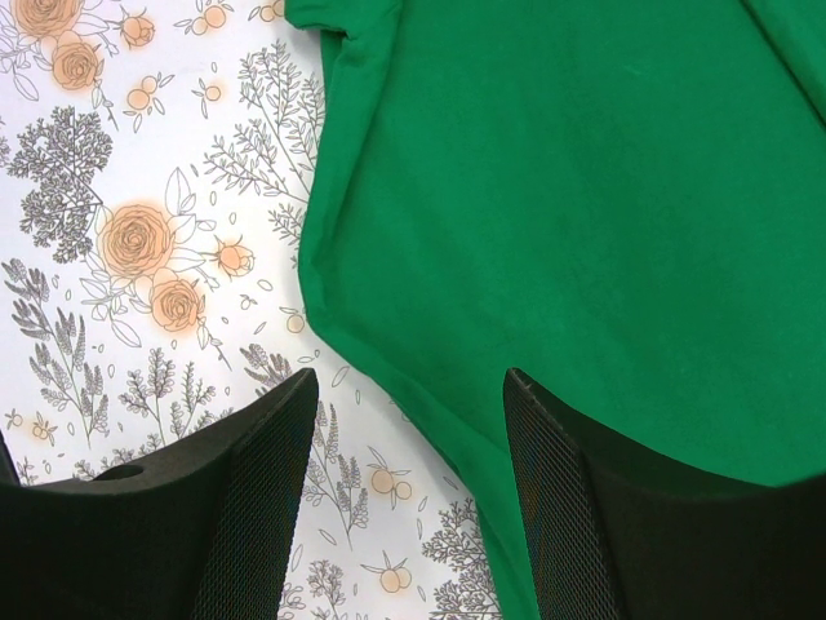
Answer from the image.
[request] Determine if the end effector, advanced 1.9 in along its pointing direction, would still be short of the cloth near (178,296).
A: Yes
B: No
[reply] A
[request] Determine if the end effector, advanced 2.8 in along its pointing direction, would still be short of the green t-shirt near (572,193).
A: Yes
B: No
[reply] A
[request] What is the lateral distance, with direction, from the gripper tips to the green t-shirt?
A: 3.1 in to the right
B: 3.1 in to the left
[reply] A
[request] Looking at the image, does the cloth near (178,296) sit to the right of the end effector?
A: No
B: Yes
[reply] A
